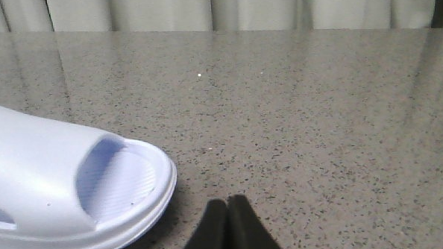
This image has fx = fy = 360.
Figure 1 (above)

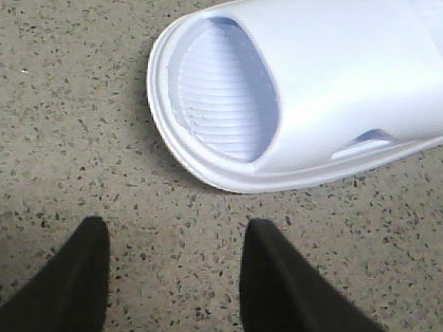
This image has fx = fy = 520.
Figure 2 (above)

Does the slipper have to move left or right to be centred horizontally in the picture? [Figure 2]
Left.

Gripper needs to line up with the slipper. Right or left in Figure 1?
Left.

